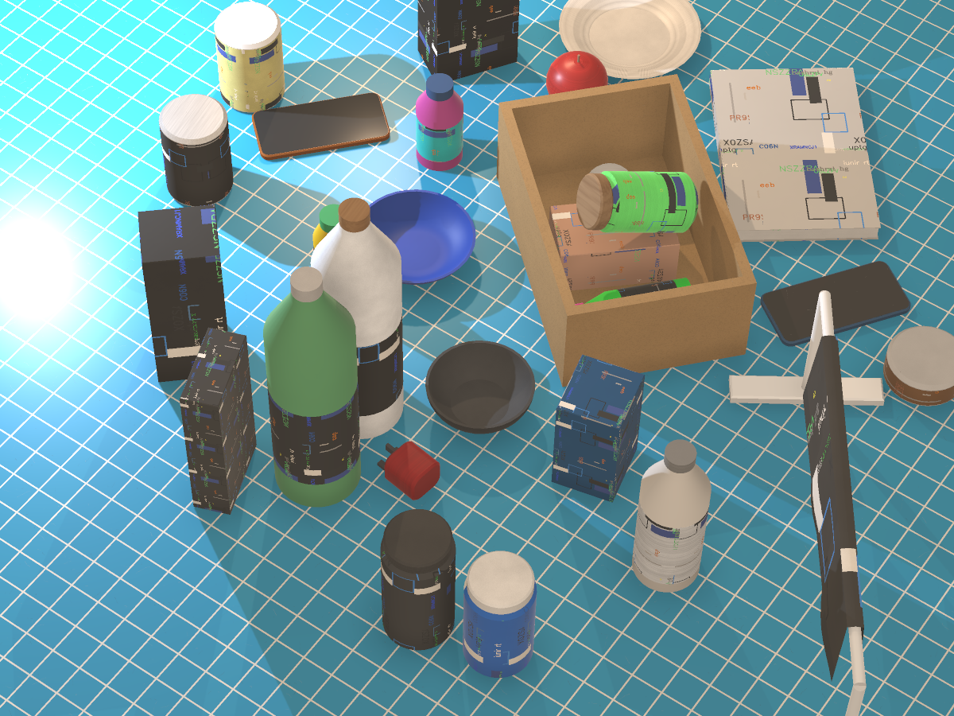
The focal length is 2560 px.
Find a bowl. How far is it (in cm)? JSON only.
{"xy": [480, 387], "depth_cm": 267.5}
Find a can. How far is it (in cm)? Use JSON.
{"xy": [196, 149], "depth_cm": 274.6}
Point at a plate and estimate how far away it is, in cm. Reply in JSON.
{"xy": [632, 34], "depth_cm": 299.0}
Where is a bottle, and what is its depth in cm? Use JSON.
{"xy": [373, 308], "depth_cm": 247.1}
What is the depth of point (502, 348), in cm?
266.8
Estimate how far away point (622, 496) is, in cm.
259.9
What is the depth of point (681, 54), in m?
2.956
